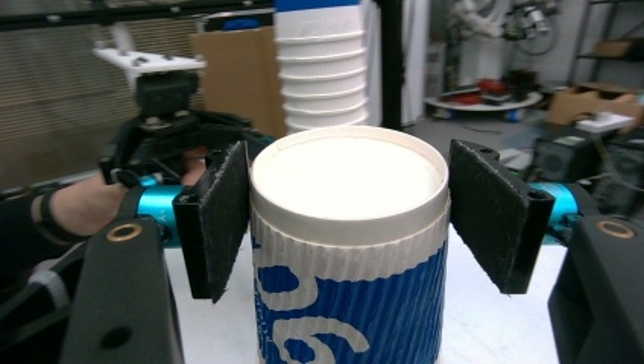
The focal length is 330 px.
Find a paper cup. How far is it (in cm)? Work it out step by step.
Position in the image: (350, 196)
Endpoints: (254, 244), (444, 244)
Span in the image = 444 - 254 = 190 px
Actual span ≈ 5.2 cm
Depth = focal length · actual span / span in the image = 330 · 5.2 / 190 = 9.0 cm
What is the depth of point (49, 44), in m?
2.099
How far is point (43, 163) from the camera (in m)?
2.308
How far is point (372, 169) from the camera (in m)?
0.099
